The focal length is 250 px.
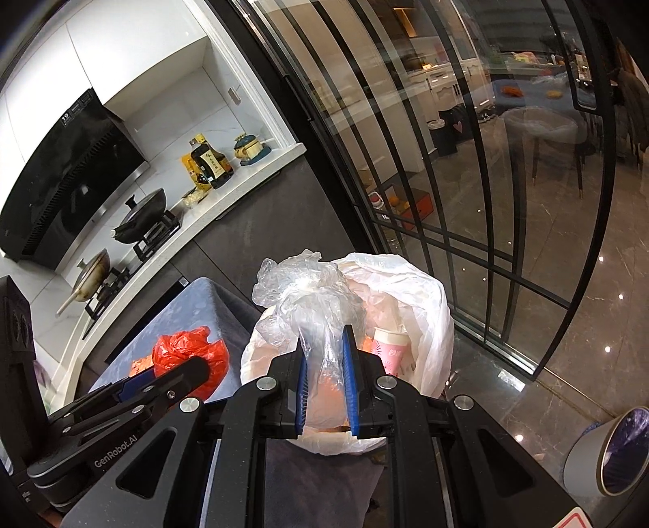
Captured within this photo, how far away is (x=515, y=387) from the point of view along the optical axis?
0.639m

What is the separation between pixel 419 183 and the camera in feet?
1.934

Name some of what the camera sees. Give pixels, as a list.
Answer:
- pink-and-white paper cup [389,349]
- clear plastic bag [308,293]

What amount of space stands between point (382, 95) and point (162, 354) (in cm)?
60.2

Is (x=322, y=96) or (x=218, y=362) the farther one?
(x=322, y=96)

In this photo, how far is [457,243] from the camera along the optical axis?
62.7 centimetres

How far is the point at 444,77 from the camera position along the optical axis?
0.997ft

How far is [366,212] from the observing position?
89.7cm

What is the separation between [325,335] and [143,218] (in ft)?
3.433

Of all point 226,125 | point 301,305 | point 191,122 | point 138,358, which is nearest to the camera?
point 301,305

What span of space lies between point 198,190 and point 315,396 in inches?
45.29

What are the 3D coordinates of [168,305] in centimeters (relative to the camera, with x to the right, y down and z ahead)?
(-40.6, 8.3, 55.7)

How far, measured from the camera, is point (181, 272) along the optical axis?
0.807 meters

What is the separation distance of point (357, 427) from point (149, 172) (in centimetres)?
146.9

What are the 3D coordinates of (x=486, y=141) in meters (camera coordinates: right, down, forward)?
(0.290, -0.237, 0.340)

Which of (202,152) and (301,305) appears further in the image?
(202,152)

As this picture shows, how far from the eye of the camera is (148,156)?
986 mm

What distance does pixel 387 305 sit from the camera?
0.335m
